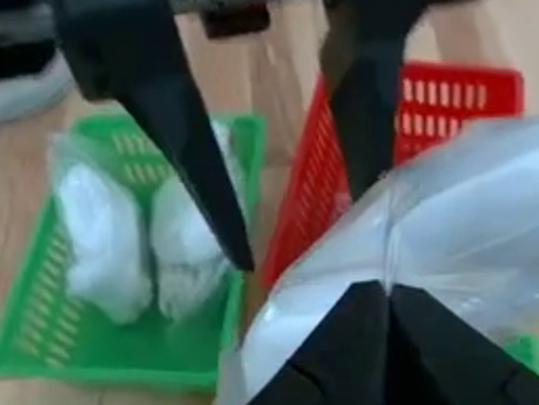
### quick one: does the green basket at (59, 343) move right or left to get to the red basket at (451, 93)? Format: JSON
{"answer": "right"}

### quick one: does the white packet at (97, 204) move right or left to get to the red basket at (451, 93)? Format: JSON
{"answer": "right"}

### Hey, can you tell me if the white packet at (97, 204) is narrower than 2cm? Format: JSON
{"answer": false}

